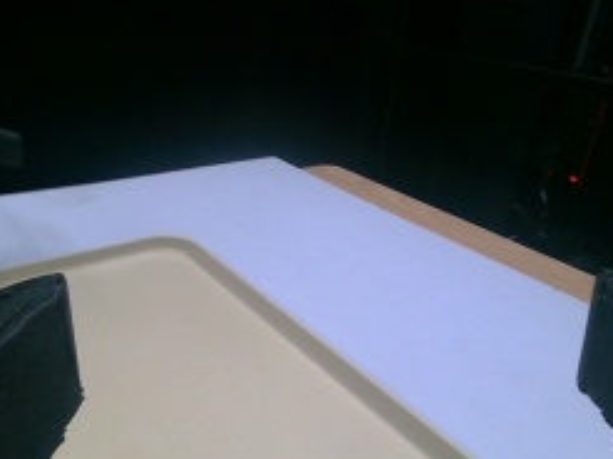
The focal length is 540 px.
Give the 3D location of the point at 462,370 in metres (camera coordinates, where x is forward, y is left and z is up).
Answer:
(0.340, -0.098, -0.089)

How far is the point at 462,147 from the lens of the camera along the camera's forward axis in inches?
66.16

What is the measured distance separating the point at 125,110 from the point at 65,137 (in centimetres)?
11.6

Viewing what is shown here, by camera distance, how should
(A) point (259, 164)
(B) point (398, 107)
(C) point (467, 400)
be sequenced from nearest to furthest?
(C) point (467, 400)
(A) point (259, 164)
(B) point (398, 107)

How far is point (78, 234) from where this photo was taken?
464mm

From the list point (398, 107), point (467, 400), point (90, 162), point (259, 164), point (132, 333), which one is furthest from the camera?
point (398, 107)

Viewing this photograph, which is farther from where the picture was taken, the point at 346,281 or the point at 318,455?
the point at 346,281

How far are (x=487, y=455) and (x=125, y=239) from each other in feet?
1.093

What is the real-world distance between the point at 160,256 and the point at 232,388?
173 millimetres

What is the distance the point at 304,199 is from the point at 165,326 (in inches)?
10.82

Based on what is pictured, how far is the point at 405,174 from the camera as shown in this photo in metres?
1.754

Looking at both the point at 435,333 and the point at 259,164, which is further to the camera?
the point at 259,164

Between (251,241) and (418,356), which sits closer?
(418,356)

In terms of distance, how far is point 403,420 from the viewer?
28.0 cm

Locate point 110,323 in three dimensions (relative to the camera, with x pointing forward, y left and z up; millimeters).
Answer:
(348, 130, -62)

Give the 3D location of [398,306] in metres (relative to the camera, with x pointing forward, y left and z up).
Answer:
(0.404, -0.068, -0.058)

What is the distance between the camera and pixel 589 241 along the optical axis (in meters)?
2.016

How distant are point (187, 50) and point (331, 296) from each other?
2.420 feet

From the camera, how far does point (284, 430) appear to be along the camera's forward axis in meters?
0.275

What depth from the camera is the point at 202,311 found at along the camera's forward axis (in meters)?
0.370

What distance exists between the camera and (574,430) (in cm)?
29.9

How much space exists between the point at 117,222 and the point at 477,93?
1.363m

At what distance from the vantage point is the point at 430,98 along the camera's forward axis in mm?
1652
